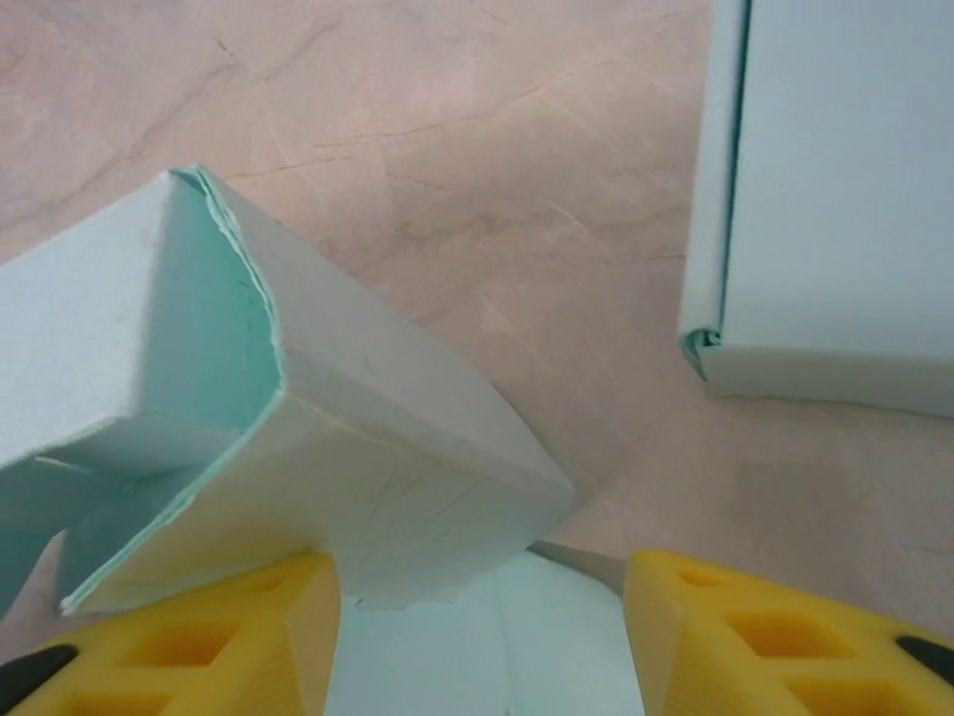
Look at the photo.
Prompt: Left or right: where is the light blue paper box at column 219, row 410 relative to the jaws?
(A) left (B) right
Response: (A)

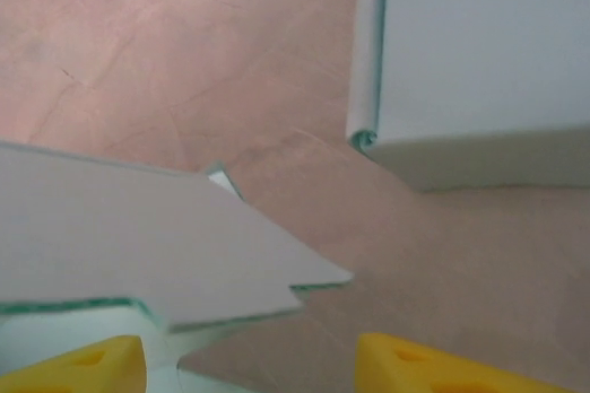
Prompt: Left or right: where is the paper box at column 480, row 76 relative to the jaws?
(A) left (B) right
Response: (B)

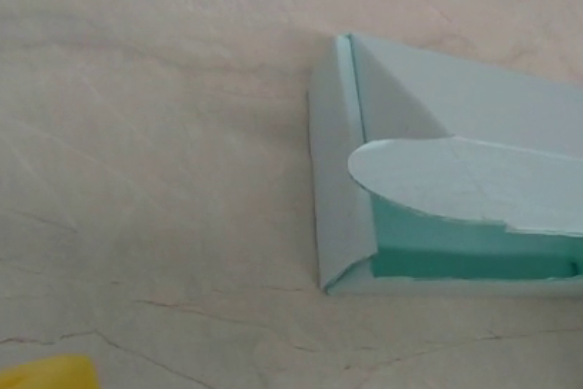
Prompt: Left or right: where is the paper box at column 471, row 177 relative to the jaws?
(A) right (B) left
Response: (A)

